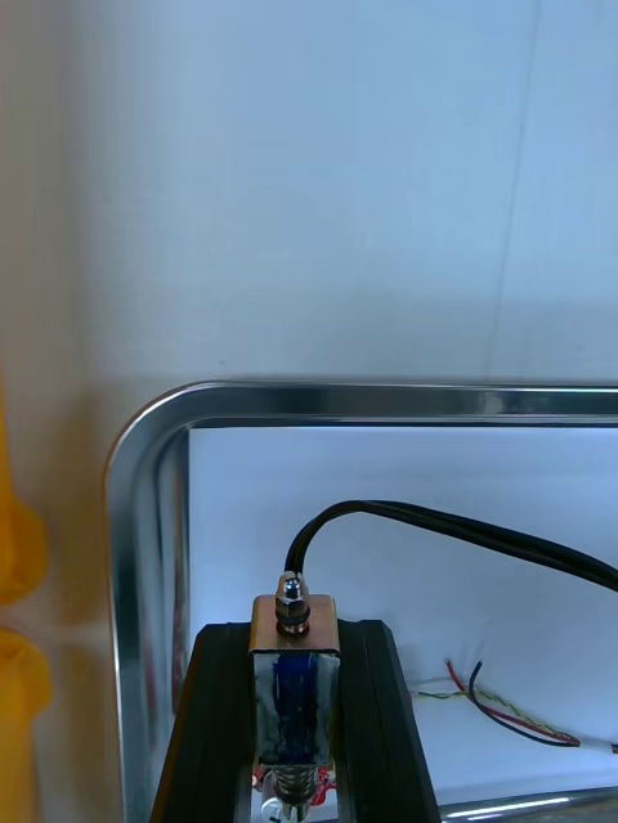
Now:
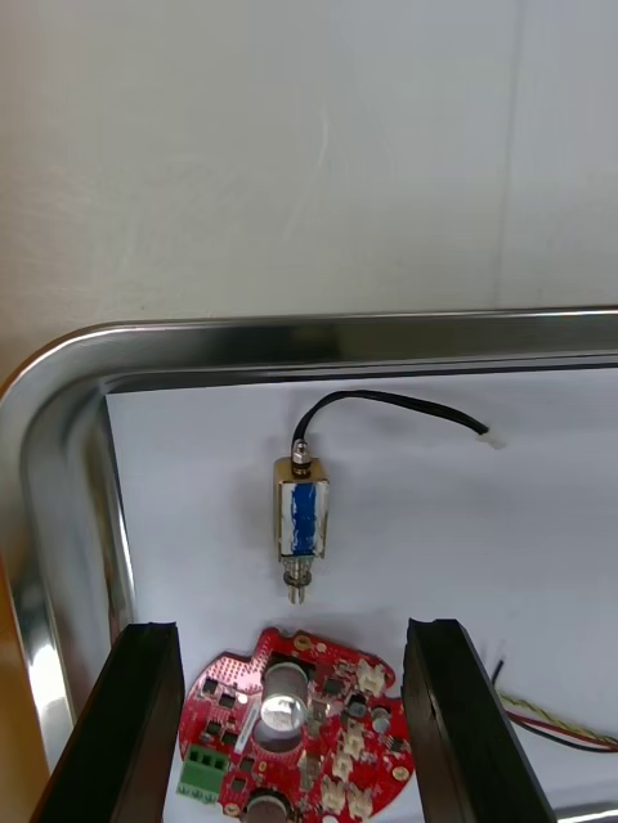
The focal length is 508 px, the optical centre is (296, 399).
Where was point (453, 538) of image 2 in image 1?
[445, 555]
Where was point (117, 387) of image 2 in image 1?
[198, 425]
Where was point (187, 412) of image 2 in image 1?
[247, 445]
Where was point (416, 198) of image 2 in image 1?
[431, 293]
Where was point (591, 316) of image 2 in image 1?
[556, 392]
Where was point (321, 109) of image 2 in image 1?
[365, 227]
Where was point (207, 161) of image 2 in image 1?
[279, 259]
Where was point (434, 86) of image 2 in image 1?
[448, 215]
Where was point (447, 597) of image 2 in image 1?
[438, 604]
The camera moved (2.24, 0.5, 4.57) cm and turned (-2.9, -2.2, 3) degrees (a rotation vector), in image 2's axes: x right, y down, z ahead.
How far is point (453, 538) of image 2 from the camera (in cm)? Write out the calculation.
Match in image 1: (445, 555)
Lens distortion: small
With the camera's turn undone = (445, 555) rotated by (2.9, 2.2, -3) degrees = (472, 521)
Disparity in x = 472 − 453 = 19 px
Pixels from centre = 472 − 296 = 176 px
Depth = (focal length × move right − pixels from centre × move ahead) / disparity = (508 × 2.24 − 176 × 4.57) / 19 = (1137.92 − 804.32) / 19 = 333.6 / 19 = 17.6 cm
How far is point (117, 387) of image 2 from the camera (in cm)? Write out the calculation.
Match in image 1: (198, 425)
Lens distortion: small
With the camera's turn undone = (198, 425) rotated by (2.9, 2.2, -3) degrees = (219, 404)
Disparity in x = 219 − 117 = 102 px
Pixels from centre = 219 − 296 = -77 px
Depth = (focal length × move right − pixels from centre × move ahead) / disparity = (508 × 2.24 − (-77) × 4.57) / 102 = (1137.92 − (-351.89)) / 102 = 1489.81 / 102 = 14.6 cm
